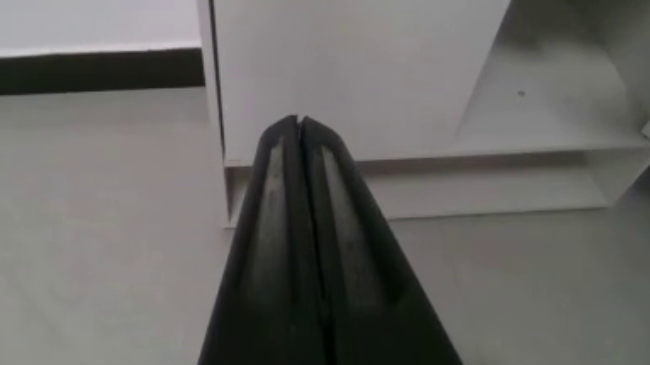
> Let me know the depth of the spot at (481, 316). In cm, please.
74.3 centimeters
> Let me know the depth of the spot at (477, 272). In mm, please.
776 millimeters
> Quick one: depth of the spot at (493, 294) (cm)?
76.2 centimeters
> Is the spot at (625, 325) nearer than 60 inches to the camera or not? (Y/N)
Y
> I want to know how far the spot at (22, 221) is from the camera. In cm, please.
71.6 centimeters
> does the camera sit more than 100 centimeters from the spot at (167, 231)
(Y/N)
N
